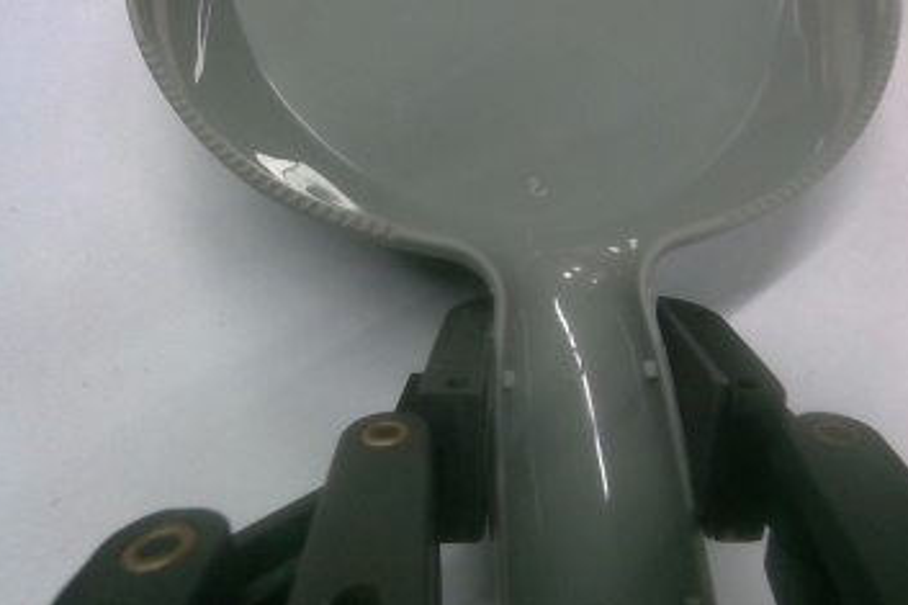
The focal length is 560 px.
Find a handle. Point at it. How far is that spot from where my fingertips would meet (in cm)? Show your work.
Where the fingertips would meet: at (572, 346), depth ≈ 11.4 cm
Handle: at (603, 559), depth ≈ 6.8 cm
Forward = object depth - fingertip depth = 6.8 - 11.4 = -4.6 cm
Right of the fingertips ≈ 0.0 cm
Down from the fingertips ≈ 2.3 cm
Total distance = √(forward² + right² + down²) = √((-4.6)² + 0.0² + 2.3²) = 5.1 cm
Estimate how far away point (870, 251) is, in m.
0.14
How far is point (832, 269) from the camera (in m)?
0.13
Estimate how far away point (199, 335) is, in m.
0.12
